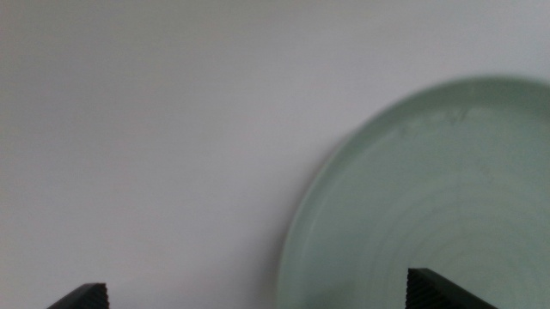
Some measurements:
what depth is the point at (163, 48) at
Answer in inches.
6.2

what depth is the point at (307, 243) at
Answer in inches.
6.1

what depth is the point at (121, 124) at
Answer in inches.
6.1

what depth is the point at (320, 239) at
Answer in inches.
6.1

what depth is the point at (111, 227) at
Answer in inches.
6.1

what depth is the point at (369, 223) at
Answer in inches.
6.1

